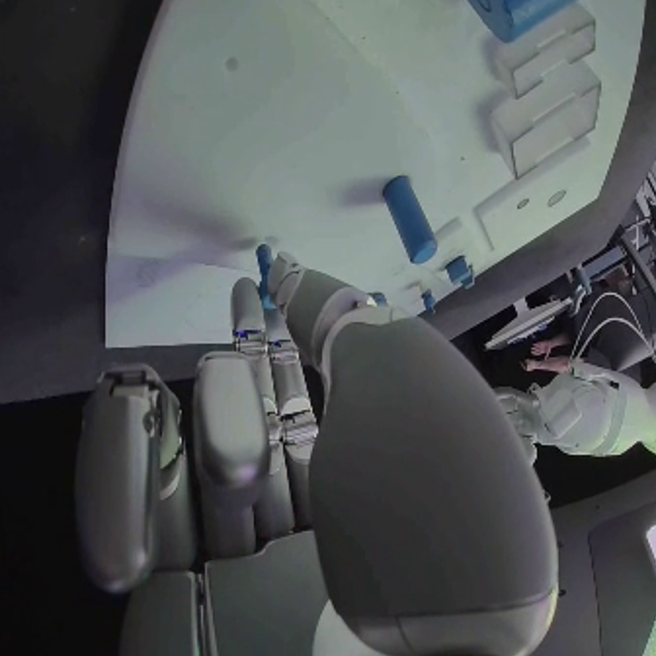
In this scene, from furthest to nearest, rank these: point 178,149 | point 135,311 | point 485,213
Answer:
point 485,213 → point 135,311 → point 178,149

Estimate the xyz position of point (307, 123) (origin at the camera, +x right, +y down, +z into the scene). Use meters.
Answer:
(-0.009, -0.070, 0.102)

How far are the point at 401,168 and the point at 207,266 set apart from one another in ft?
0.404

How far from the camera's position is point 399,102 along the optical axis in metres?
0.104

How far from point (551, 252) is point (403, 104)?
1.430 feet

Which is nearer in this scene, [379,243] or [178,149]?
[178,149]

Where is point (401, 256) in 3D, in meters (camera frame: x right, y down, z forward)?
(0.065, -0.052, 0.229)

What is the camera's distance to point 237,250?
149mm

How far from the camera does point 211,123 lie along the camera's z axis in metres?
0.085

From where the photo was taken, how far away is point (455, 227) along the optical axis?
20.6cm

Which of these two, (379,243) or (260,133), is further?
(379,243)

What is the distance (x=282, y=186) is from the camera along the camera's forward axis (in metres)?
0.125

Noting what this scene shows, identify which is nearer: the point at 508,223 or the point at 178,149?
the point at 178,149

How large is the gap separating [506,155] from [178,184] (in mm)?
177

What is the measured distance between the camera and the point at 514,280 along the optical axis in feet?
1.396

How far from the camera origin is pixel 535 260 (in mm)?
368

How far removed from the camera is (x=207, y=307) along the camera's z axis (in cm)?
18.8

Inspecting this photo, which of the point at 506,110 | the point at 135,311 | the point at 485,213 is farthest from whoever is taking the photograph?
the point at 485,213

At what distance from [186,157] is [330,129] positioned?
61 mm

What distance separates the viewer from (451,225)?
0.204 meters

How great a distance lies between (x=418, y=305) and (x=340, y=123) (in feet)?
0.931

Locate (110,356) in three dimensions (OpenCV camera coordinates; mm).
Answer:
(-180, 12, 175)

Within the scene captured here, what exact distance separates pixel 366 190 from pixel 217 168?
0.270 ft
